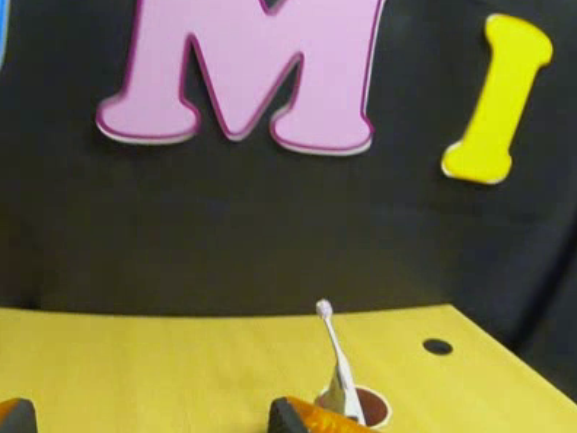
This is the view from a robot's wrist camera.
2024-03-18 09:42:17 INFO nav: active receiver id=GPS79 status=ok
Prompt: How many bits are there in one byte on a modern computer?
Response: Eight bits

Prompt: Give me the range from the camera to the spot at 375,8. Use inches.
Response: About 19.7 inches

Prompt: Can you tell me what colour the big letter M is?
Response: The letter M is pink with a darker pink edge.

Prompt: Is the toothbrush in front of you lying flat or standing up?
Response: Standing up, leaning slightly

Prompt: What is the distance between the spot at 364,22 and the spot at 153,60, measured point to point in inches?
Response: About 10.0 inches

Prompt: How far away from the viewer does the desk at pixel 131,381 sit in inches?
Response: About 20.8 inches

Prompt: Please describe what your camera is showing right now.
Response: A toothbrush stands in a small round container on a yellow tabletop, with large colourful letters on a black backdrop behind it.

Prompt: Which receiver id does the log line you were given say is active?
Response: GPS79

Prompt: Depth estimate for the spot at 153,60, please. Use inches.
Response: About 17.8 inches

